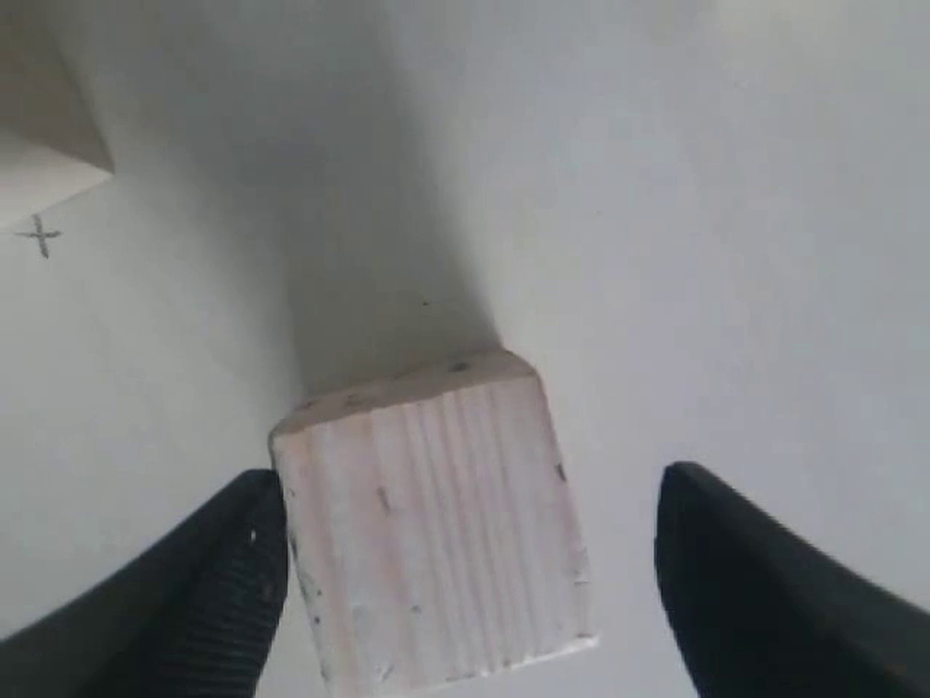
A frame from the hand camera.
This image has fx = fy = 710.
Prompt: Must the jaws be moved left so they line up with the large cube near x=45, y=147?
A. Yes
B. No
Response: A

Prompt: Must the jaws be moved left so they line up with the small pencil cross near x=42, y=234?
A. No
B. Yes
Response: B

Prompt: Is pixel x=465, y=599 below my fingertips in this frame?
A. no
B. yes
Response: B

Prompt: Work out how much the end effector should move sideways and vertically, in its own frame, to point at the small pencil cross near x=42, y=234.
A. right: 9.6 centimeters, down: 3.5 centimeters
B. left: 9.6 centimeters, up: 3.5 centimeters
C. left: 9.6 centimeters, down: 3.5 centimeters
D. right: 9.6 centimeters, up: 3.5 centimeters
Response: B

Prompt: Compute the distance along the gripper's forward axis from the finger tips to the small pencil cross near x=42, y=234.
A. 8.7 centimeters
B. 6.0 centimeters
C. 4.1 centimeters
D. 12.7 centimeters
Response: B

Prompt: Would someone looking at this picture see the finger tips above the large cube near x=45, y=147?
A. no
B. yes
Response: A

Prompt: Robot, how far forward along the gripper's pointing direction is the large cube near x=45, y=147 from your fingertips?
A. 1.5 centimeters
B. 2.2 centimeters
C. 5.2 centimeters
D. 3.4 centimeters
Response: D

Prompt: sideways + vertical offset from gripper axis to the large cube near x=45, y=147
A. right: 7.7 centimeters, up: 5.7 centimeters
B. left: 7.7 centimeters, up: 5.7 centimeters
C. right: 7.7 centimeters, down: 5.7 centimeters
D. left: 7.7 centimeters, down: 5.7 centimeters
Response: B

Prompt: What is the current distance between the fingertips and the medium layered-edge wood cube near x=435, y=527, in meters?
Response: 0.006 meters

